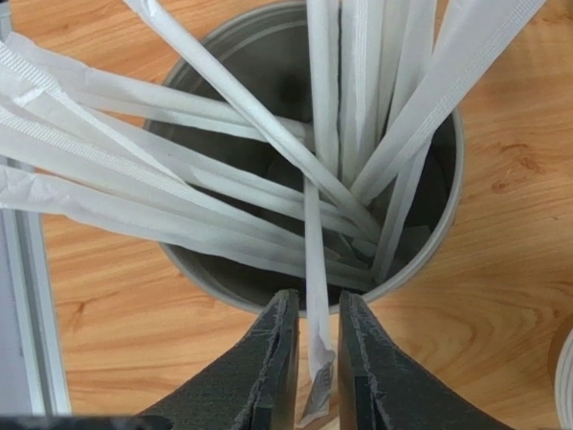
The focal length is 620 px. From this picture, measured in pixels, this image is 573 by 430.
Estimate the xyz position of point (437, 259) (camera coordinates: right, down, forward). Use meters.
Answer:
(0.084, 0.024, 0.338)

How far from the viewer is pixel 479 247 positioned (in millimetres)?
333

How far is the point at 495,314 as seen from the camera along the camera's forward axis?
328 mm

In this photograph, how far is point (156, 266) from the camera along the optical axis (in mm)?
376

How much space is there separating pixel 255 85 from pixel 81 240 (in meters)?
0.194

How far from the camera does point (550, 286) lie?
323 mm

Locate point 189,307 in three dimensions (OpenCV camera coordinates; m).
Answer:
(-0.056, 0.055, 0.369)

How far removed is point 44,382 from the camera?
424 millimetres

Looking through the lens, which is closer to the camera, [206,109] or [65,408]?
[206,109]

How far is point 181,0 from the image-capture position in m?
0.387

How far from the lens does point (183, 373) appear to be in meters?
0.366

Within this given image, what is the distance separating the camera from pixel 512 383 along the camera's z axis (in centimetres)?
32.3

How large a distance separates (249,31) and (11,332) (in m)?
0.310

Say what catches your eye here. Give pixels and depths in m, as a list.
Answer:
- grey holder [253,54]: 0.234 m

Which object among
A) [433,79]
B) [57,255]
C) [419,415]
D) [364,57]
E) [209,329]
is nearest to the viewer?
[419,415]

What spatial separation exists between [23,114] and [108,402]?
0.860 feet

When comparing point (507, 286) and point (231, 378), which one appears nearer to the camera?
point (231, 378)

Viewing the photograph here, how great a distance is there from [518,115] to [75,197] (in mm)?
254
